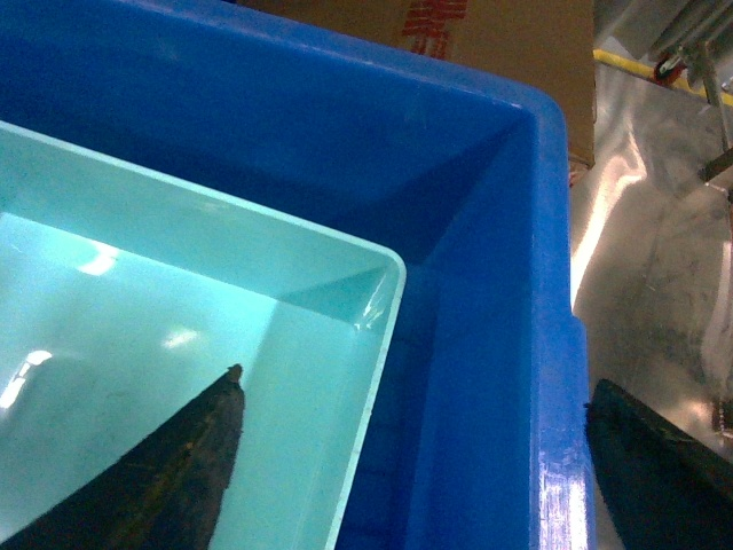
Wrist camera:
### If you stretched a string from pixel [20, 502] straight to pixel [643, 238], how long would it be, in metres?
approx. 0.749 m

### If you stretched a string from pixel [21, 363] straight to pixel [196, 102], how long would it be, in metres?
approx. 0.197 m

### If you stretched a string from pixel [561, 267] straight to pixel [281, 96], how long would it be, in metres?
approx. 0.153 m

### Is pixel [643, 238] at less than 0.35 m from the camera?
no

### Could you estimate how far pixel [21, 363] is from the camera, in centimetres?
approx. 27.9 cm

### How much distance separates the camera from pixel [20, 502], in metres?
approx. 0.253 m

